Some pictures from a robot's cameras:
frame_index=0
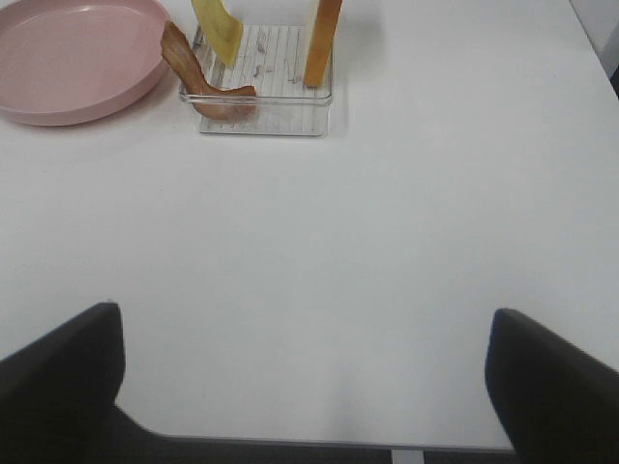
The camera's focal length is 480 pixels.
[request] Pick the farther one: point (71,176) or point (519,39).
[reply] point (519,39)
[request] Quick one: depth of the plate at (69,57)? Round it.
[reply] 20 inches
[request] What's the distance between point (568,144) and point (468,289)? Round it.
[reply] 7 inches
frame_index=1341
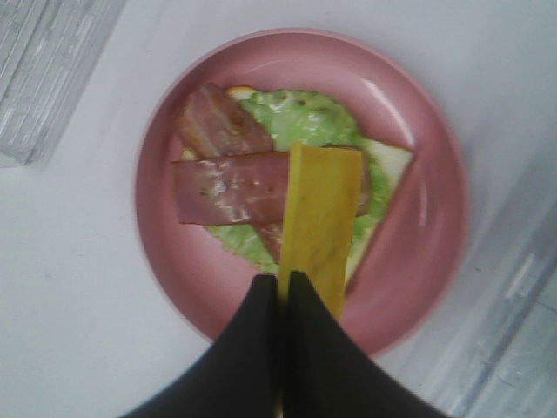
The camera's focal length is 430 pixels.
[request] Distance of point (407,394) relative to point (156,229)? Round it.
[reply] 10 inches
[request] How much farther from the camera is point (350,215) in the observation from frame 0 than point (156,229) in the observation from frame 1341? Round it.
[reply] 4 inches
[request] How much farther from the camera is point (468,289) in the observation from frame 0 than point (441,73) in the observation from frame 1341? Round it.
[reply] 3 inches
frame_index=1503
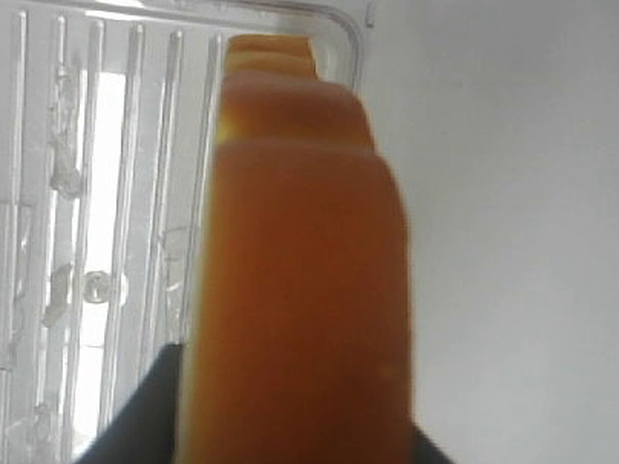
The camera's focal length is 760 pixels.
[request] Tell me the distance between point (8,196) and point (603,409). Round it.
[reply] 7 inches
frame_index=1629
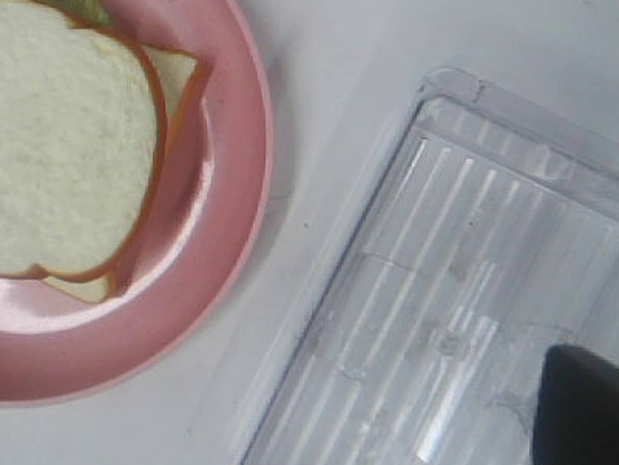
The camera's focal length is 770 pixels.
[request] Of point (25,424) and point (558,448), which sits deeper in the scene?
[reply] point (25,424)
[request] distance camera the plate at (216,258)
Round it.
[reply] 12 inches
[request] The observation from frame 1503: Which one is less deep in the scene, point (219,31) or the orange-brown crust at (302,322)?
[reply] the orange-brown crust at (302,322)
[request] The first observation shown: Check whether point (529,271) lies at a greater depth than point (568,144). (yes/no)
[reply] no
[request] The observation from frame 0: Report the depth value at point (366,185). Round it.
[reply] 16 inches
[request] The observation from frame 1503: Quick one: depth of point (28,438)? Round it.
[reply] 9 inches
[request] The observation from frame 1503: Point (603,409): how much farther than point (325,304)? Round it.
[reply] 6 inches
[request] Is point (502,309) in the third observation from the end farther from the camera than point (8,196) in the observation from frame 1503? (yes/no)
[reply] yes
